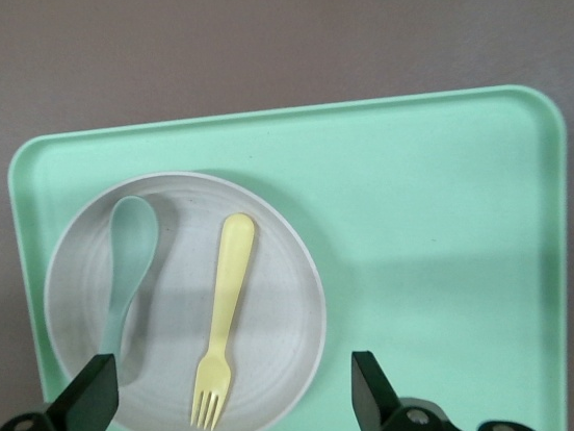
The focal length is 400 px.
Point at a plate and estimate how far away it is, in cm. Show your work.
Location: (278, 330)
Endpoints: (83, 208), (291, 407)
Apparent size = √((291 − 83)² + (407 − 208)²) = 288 px
Actual size ≈ 19.7 cm
Depth = focal length × actual size / apparent size = 400 × 19.7 / 288 = 27.4 cm
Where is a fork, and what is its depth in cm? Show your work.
Location: (213, 372)
Endpoints: (204, 428), (242, 213)
Apparent size = √((242 − 204)² + (428 − 213)²) = 218 px
Actual size ≈ 16.3 cm
Depth = focal length × actual size / apparent size = 400 × 16.3 / 218 = 29.9 cm
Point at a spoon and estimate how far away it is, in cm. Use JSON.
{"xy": [135, 229], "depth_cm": 28.1}
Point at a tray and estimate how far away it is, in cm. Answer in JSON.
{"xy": [423, 201], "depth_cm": 27.3}
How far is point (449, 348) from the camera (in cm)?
28.2
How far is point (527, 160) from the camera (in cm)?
26.2
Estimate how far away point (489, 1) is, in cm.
25.5
